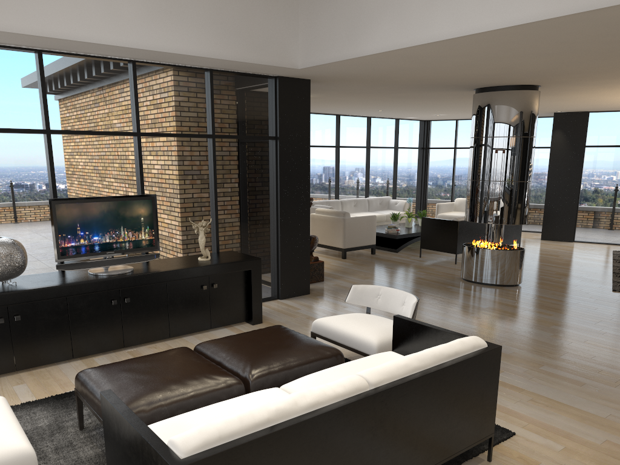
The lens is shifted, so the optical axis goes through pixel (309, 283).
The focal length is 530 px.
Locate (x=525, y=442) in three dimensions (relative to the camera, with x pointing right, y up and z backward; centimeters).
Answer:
(141, -104, -349)

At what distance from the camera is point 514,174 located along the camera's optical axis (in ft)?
23.9

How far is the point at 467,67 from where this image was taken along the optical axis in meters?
5.67

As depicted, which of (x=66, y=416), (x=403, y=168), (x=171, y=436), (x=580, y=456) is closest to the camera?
(x=171, y=436)

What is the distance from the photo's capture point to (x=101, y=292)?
4.87 meters

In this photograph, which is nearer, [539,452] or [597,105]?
[539,452]

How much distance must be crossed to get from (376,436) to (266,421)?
64cm

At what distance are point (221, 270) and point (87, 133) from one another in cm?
184

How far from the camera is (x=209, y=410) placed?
2.81 m

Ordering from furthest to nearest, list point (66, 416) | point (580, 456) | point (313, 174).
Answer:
point (313, 174), point (66, 416), point (580, 456)

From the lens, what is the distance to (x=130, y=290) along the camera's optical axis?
5.03 meters

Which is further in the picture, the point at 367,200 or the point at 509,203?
the point at 367,200

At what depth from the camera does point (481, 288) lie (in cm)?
757

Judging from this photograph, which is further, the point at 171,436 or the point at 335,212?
the point at 335,212

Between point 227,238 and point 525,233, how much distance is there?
914 cm

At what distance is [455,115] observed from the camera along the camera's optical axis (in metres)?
12.4

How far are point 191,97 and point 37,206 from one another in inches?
77.4

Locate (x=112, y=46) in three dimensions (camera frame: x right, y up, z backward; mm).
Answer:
(-1722, 2062, -4655)

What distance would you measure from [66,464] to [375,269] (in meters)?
6.33

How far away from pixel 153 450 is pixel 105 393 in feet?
1.92

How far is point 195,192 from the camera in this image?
19.8 ft

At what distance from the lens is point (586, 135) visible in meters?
11.2

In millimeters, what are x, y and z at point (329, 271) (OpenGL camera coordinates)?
(319, 197, -8656)
